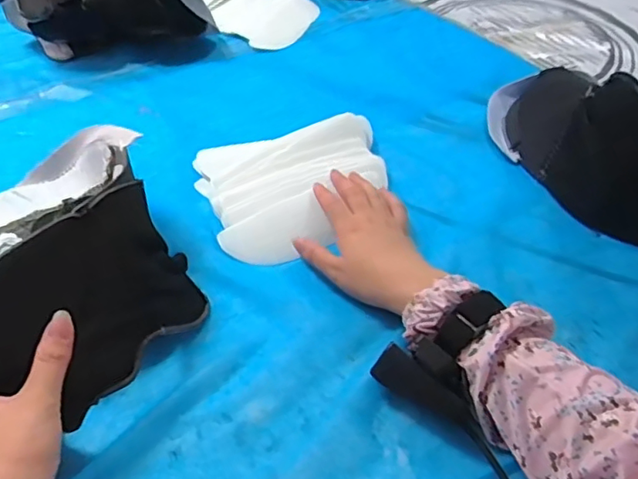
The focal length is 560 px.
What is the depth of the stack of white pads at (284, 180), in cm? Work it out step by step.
Endpoints: (215, 213), (386, 169)
Actual size ≈ 17.9 cm
Size in the image = sqrt((386 - 215)^2 + (213 - 169)^2) = 177 px
Depth = focal length * actual size / size in the image = 560 * 17.9 / 177 = 56.6 cm
